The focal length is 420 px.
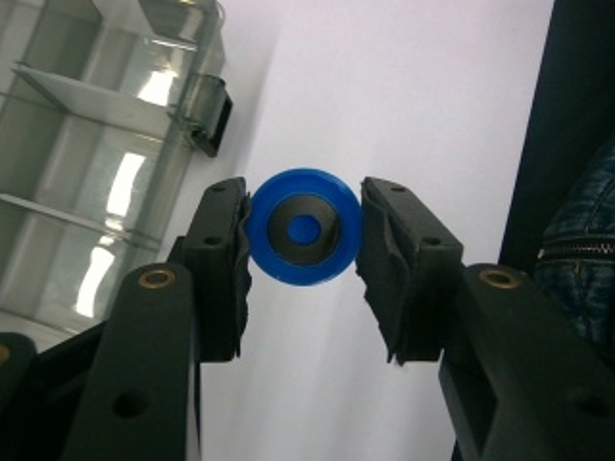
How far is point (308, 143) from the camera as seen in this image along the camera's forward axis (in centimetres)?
19.5

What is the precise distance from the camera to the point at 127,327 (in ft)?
0.193

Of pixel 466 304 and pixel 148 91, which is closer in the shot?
pixel 466 304

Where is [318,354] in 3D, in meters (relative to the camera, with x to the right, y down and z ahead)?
(0.004, 0.054, 0.181)

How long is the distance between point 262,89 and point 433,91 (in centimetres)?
8.1

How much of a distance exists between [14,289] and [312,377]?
0.454 ft

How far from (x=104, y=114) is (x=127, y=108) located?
2.1 centimetres

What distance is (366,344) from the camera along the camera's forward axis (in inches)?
7.22

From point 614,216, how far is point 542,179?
0.166 ft

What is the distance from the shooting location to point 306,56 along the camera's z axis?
201 millimetres

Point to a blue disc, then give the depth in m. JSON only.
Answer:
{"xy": [302, 229], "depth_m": 0.096}

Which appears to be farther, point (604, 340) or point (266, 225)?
point (604, 340)

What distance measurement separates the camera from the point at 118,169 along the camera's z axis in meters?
0.187

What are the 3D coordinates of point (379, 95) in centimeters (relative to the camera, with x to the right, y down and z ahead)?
(3.4, -6.4, 20.1)

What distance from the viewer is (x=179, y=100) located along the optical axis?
152 mm

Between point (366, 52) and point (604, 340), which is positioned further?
point (604, 340)

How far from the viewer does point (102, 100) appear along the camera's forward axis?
159 millimetres

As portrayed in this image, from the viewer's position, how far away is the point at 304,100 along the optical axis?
0.198 m
